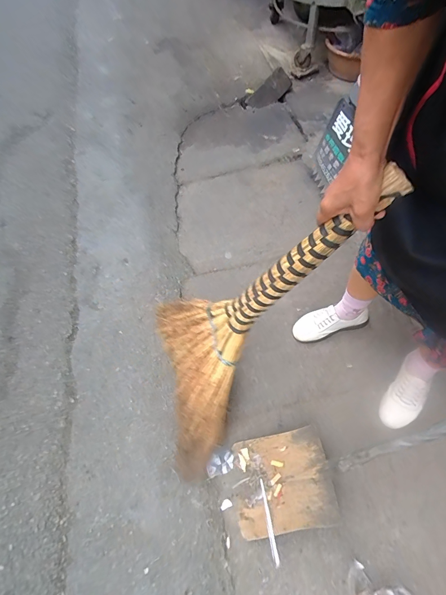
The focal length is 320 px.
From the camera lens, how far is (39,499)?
73.8 centimetres

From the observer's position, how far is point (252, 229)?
1231 millimetres

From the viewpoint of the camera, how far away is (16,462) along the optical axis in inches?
30.44

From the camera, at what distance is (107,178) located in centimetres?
124.3

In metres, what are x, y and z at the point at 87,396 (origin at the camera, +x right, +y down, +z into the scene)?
(-0.366, 0.266, 0.865)

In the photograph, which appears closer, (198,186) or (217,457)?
(217,457)

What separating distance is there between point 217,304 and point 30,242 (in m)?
0.753

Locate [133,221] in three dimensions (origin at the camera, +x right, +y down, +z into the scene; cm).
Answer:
(-32.7, -27.6, 118.3)

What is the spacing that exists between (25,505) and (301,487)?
2.080ft

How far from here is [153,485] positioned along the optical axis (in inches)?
29.91

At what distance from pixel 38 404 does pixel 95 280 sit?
394mm

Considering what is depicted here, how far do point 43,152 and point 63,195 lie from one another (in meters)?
0.199

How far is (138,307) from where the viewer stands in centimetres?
101.7

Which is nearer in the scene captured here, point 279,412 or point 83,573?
point 83,573

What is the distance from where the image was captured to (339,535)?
71.5cm

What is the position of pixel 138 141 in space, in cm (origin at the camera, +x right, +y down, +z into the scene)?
(-35.0, -65.0, 136.0)

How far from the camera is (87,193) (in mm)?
1190

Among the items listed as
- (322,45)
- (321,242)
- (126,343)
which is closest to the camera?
(321,242)

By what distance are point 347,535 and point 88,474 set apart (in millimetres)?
617

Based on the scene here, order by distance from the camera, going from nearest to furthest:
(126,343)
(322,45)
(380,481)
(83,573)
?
(83,573), (380,481), (126,343), (322,45)

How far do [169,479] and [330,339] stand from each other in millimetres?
589

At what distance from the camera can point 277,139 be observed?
4.689 ft

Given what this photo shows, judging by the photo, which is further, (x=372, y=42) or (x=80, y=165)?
(x=80, y=165)
